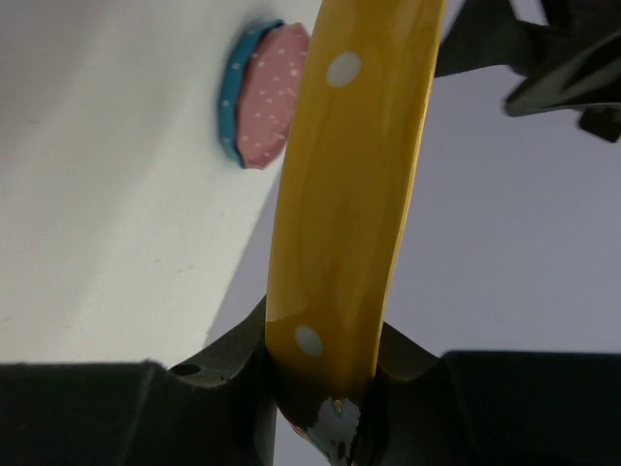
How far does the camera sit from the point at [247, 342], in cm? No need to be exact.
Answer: Roughly 9cm.
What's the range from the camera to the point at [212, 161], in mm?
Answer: It's roughly 481mm from the lens.
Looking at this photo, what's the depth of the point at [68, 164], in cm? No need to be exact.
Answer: Somewhere near 28cm.
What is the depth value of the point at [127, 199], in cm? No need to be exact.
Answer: The camera is 35cm from the point at [127, 199].
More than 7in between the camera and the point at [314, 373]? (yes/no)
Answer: no
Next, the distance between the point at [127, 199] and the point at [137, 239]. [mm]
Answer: My estimate is 52mm.
